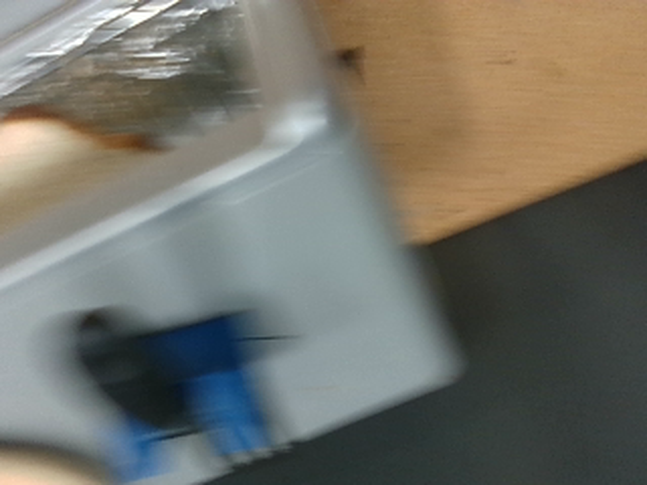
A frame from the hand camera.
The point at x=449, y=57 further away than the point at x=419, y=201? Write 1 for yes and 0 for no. 0
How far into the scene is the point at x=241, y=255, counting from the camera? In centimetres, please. around 24.6 cm
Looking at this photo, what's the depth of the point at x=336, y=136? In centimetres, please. around 22.1 cm
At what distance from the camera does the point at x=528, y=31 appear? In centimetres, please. around 48.1 cm
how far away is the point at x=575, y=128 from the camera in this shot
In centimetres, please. around 55.7 cm
